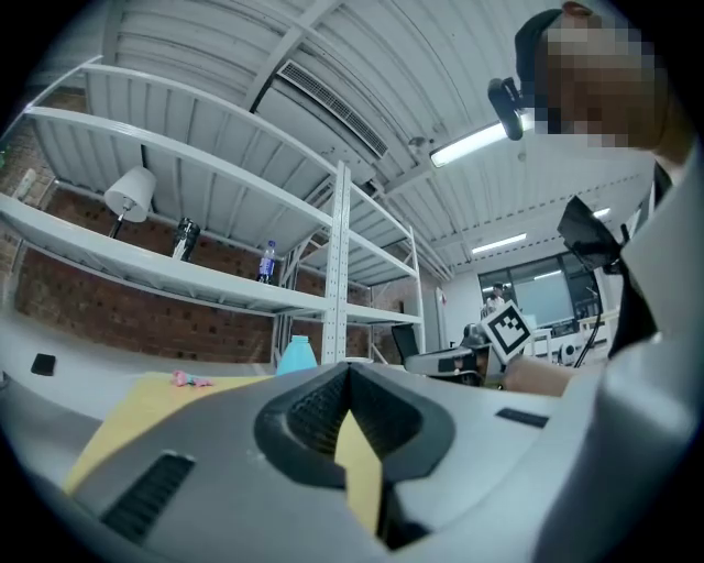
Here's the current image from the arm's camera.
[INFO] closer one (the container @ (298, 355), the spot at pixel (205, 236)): container @ (298, 355)
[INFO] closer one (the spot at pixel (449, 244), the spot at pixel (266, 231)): spot at pixel (266, 231)
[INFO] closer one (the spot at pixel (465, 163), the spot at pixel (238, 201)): spot at pixel (238, 201)
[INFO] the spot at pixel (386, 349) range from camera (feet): 7
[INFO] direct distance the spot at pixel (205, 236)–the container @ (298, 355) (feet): 4
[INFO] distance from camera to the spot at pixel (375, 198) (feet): 7
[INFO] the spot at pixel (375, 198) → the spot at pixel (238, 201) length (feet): 6
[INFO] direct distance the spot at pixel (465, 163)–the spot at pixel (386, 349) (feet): 9
